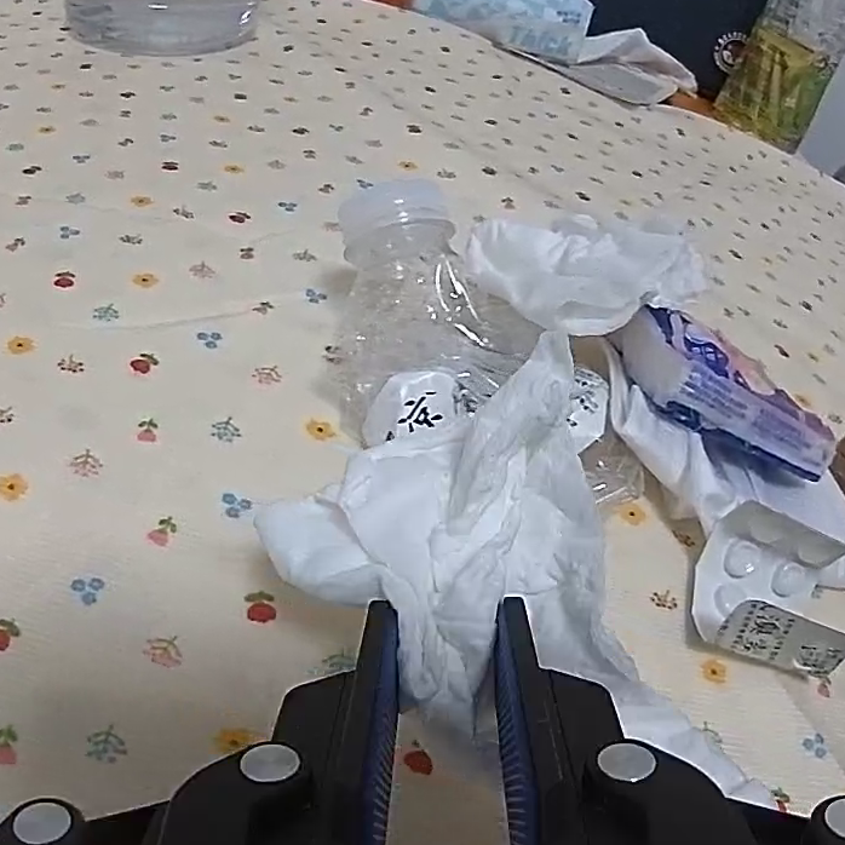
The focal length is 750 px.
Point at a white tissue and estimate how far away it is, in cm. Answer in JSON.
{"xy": [578, 280], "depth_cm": 17.9}
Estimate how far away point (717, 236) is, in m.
0.37
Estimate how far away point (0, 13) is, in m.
0.35
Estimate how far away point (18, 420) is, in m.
0.17
